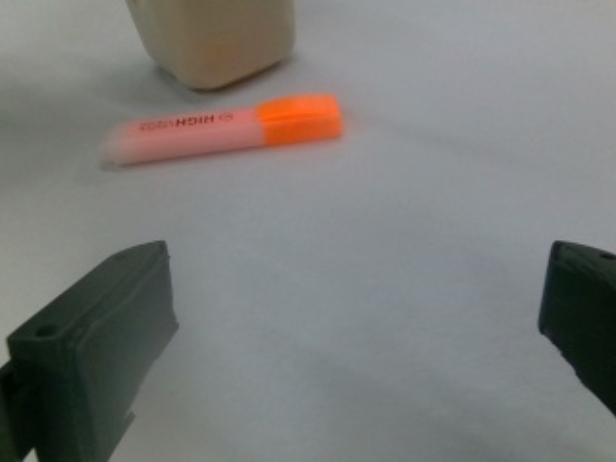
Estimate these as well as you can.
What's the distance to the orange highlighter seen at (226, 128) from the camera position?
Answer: I'd say 202 millimeters.
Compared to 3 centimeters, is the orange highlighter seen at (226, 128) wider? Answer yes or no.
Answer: No
